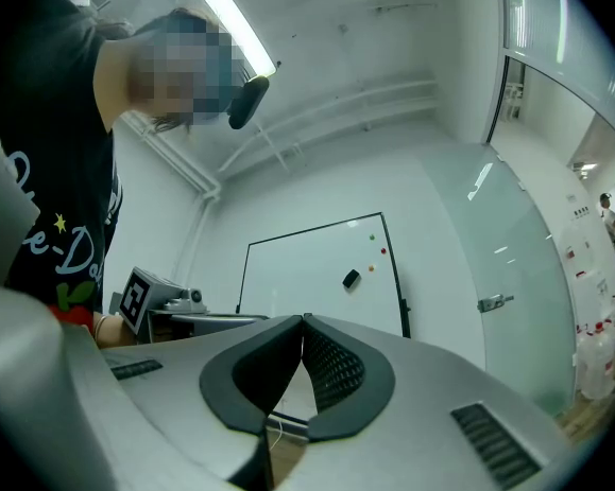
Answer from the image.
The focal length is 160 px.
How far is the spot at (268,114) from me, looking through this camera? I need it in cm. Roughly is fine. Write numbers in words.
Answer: one hundred seventy-five centimetres
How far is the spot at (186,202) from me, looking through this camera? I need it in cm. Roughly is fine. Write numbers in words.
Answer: one hundred ninety centimetres
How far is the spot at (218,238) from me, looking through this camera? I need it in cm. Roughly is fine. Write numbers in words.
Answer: two hundred eighteen centimetres
